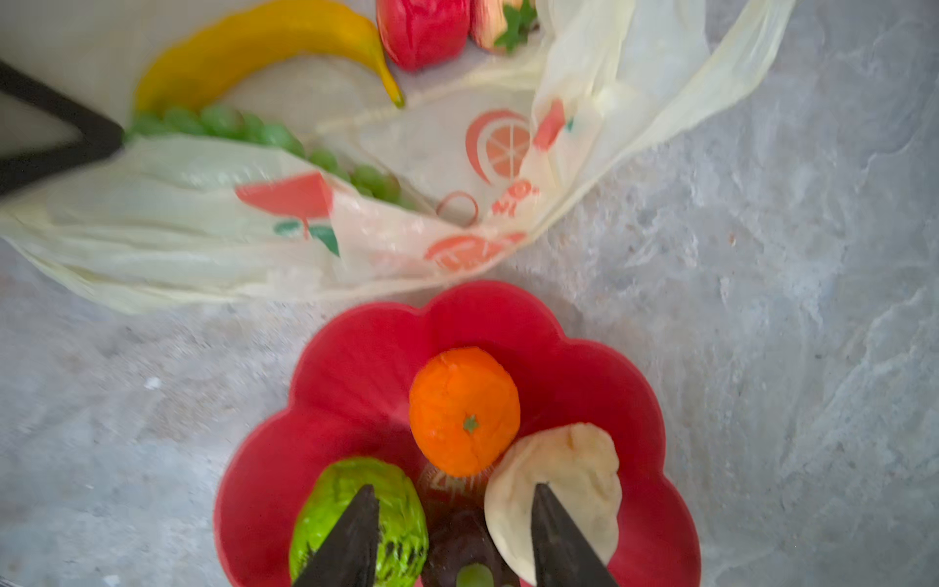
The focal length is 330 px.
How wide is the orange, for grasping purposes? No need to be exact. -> About 62mm.
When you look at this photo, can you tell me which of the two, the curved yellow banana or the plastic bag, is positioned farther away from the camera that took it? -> The curved yellow banana.
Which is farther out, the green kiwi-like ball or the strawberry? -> The strawberry.
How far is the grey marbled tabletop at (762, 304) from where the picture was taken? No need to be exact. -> About 262mm.
